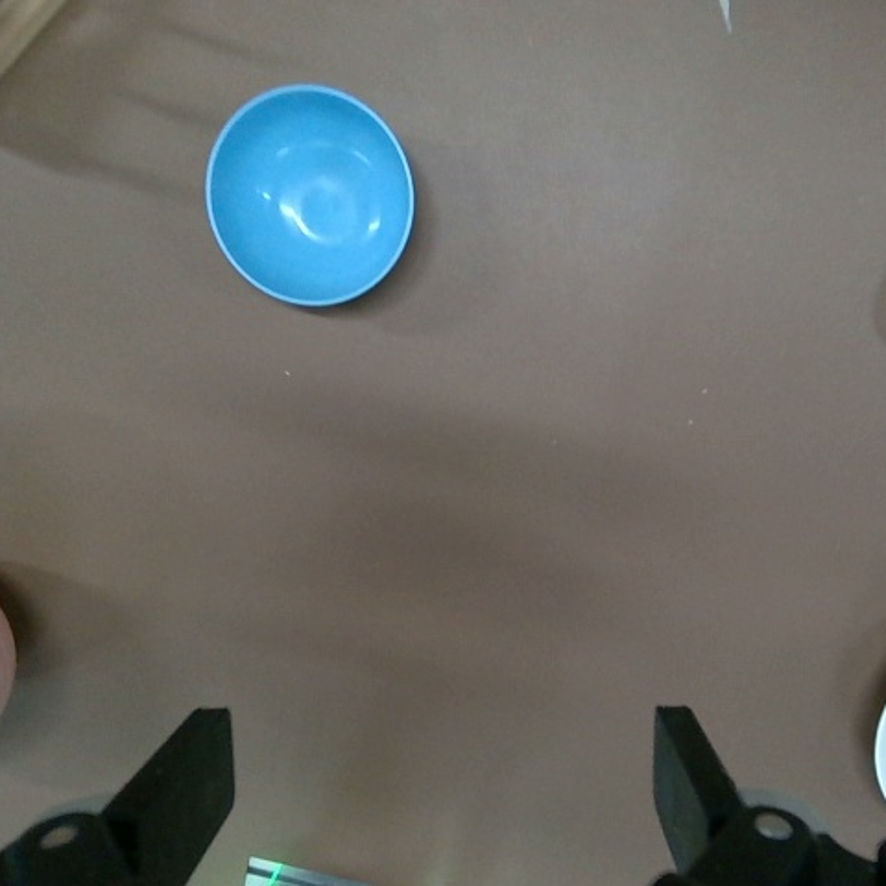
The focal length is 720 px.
Prompt: I'd like to know the width of the blue bowl at (311, 192). [m]
Response: 0.134 m

Prompt: Tell me the distance from the camera to the blue bowl at (311, 192). [m]
Response: 0.488 m

